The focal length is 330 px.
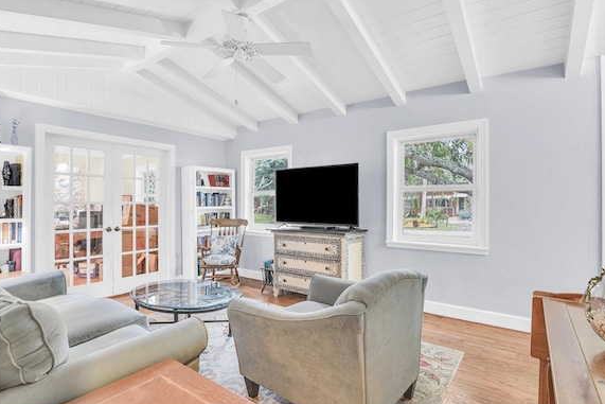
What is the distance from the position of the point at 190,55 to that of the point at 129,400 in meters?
3.62

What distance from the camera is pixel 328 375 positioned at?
5.27 ft

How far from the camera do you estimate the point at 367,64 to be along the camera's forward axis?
3.38 metres

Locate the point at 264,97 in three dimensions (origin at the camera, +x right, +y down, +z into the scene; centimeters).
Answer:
(-48, -132, 417)

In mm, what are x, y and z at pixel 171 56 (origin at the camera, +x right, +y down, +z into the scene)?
(-1503, -1662, 3813)

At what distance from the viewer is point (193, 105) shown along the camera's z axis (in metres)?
4.82

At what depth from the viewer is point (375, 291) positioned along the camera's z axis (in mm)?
1530

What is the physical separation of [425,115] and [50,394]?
364cm

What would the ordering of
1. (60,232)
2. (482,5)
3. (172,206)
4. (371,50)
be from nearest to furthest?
(482,5)
(371,50)
(60,232)
(172,206)

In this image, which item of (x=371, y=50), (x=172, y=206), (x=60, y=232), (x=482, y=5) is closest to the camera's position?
(x=482, y=5)

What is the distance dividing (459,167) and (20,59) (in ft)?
14.6

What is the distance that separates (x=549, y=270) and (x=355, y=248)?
1833 mm

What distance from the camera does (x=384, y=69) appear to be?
3203 mm

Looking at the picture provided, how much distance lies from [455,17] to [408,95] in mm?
1264

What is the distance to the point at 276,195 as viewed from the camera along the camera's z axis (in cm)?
452

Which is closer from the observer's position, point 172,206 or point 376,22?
point 376,22

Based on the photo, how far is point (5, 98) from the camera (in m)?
3.38

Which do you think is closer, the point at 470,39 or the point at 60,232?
the point at 470,39

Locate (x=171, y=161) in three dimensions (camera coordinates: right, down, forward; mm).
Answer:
(-1877, -578, 4777)

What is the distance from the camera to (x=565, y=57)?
277cm

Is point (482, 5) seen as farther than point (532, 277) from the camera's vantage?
No

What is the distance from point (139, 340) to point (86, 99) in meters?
3.47

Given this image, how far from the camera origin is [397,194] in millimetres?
3831
